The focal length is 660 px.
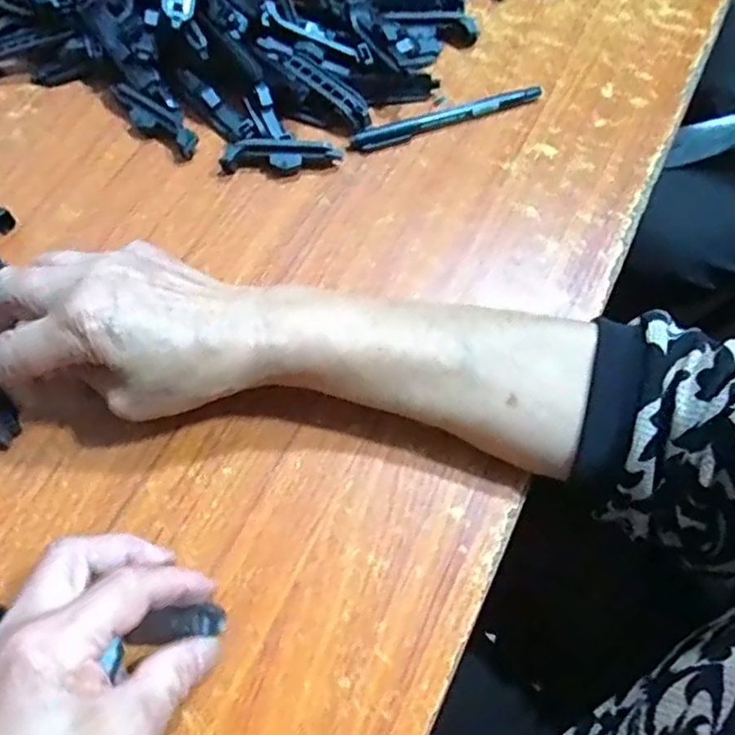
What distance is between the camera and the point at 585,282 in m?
0.40

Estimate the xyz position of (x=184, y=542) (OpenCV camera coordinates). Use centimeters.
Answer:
(-9.1, 8.7, 32.6)

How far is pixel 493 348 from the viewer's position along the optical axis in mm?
316

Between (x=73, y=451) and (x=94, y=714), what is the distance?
150mm

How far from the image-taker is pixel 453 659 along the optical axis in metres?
0.31

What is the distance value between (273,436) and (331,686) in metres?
0.12

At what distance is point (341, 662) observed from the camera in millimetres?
306

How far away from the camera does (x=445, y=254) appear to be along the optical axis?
405mm

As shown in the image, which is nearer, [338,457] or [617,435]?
[617,435]

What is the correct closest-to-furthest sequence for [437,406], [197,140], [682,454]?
[682,454], [437,406], [197,140]

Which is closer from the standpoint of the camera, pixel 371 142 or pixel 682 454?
pixel 682 454

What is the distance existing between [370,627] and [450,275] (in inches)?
8.10

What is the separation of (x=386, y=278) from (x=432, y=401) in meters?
0.10

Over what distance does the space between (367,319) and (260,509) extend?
112mm

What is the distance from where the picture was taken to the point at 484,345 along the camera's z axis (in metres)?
0.32

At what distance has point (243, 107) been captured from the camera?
16.97 inches

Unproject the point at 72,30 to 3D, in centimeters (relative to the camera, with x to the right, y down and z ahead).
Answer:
(-19.7, -22.5, 43.8)

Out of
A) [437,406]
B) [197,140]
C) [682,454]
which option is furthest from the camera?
[197,140]

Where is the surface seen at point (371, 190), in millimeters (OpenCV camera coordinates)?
(3, -113, 420)

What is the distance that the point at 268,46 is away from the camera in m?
0.44

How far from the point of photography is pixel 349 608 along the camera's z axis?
1.036 feet

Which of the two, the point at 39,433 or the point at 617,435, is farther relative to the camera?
the point at 39,433

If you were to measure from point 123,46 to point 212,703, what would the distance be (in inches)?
15.27
